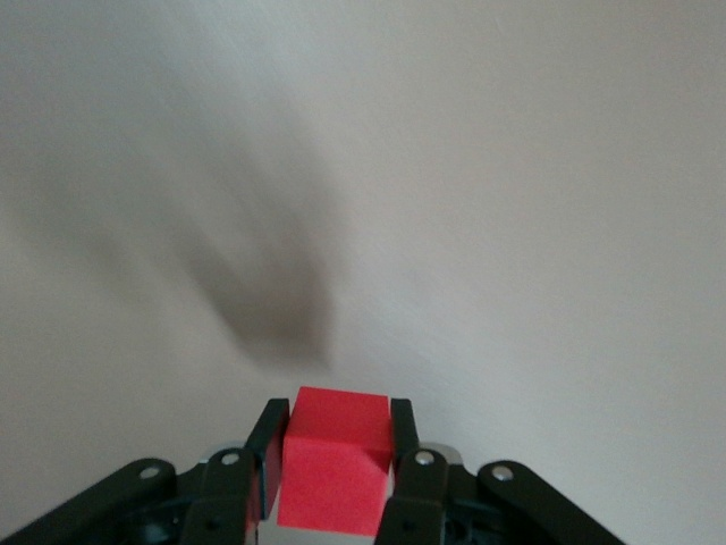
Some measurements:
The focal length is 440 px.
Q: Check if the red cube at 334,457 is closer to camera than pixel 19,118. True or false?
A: true
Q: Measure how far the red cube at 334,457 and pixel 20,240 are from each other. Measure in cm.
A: Somewhere around 16.6 cm.
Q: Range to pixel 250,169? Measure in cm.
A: About 18.8 cm from the camera.
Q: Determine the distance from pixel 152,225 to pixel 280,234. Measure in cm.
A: Best guess: 5.6 cm.
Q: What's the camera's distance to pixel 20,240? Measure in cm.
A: I'd estimate 18.9 cm.
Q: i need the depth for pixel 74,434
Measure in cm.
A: Pixel 74,434 sits about 20.2 cm away.
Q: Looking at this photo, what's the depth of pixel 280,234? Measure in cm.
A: Approximately 19.3 cm.
